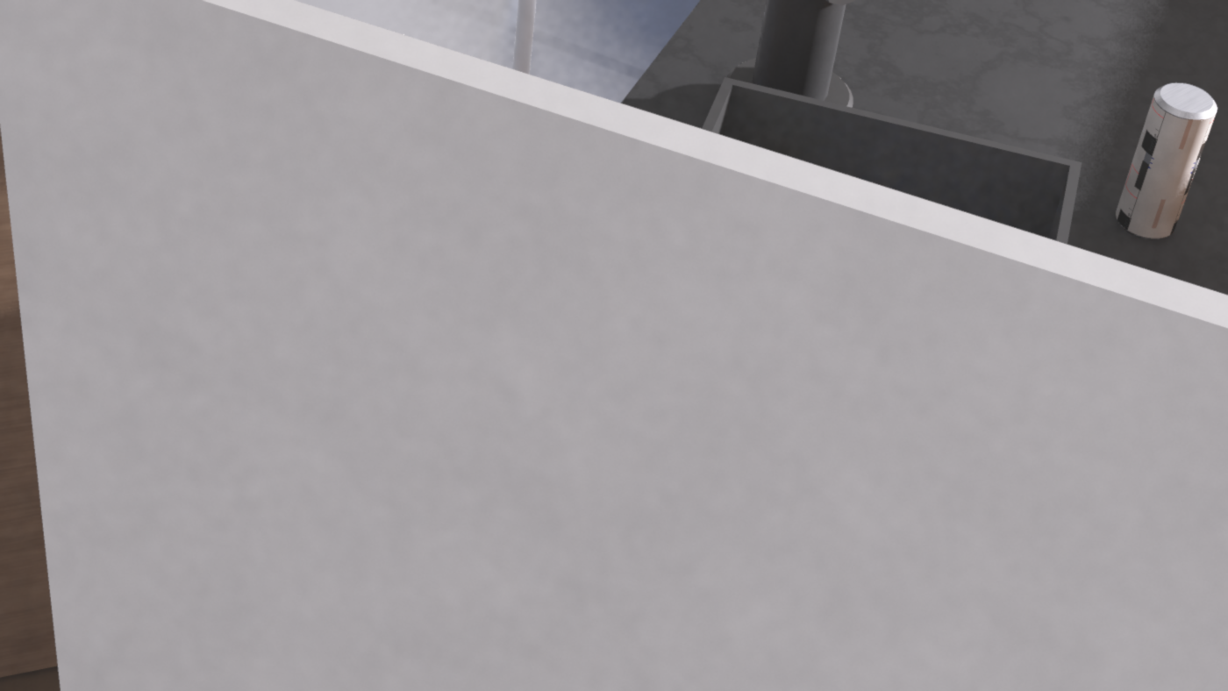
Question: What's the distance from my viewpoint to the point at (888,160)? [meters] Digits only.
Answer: 1.71

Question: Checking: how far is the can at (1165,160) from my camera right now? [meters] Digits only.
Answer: 1.75

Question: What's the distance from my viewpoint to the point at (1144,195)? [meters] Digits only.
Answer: 1.78

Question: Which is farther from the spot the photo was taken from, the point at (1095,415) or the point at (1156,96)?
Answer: point at (1156,96)

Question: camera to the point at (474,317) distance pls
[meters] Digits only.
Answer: 0.89

